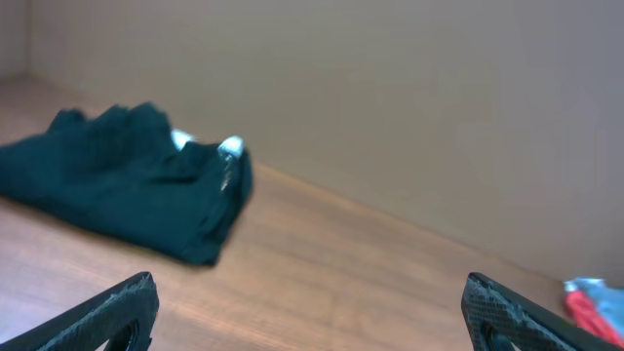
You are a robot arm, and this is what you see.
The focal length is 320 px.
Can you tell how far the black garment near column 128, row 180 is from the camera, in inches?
Roughly 14.8 inches.

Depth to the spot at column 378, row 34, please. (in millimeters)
507 millimeters, roughly.

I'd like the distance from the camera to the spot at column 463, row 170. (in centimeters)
Maybe 60.7 centimeters.

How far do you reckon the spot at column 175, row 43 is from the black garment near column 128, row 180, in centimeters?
Approximately 28.5 centimeters.

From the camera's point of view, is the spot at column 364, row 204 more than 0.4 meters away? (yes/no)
yes

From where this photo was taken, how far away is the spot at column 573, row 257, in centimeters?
Its depth is about 68.7 centimeters.

